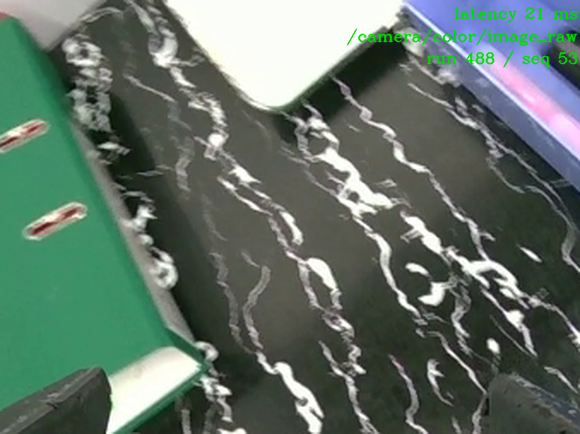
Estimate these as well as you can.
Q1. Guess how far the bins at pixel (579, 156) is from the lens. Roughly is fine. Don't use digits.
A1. Thirty-four centimetres

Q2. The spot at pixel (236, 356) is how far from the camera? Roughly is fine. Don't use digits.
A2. Forty-five centimetres

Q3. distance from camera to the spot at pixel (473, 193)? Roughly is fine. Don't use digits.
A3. Forty-two centimetres

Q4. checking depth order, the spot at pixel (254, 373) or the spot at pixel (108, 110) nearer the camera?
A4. The spot at pixel (254, 373)

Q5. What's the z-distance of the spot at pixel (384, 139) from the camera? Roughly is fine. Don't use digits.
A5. Forty-six centimetres

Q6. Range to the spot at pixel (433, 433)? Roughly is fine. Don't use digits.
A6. Thirty-eight centimetres

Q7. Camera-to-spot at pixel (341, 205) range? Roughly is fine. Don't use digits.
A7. Forty-six centimetres

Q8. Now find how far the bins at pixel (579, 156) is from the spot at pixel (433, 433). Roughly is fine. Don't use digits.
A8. Eighteen centimetres

